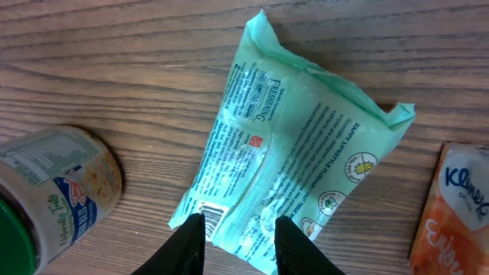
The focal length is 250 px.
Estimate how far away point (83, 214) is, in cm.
13.1
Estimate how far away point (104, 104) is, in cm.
14.9
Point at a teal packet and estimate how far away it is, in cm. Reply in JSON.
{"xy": [302, 136], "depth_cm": 11.2}
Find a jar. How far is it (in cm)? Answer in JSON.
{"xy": [62, 179], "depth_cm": 12.2}
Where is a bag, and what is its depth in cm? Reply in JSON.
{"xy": [451, 247], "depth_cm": 10.4}
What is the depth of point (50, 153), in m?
0.126
